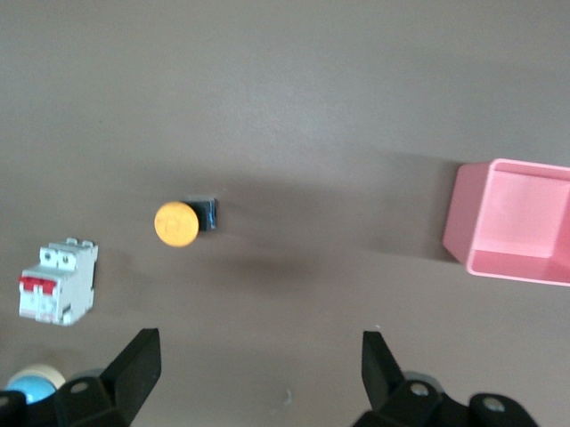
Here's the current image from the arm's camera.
- estimated depth of the spot at (434, 343): 41 cm
- estimated depth of the spot at (514, 406): 10 cm
- estimated depth of the spot at (46, 377): 39 cm
- estimated depth of the spot at (25, 168): 36 cm
- estimated depth of the spot at (219, 403): 41 cm
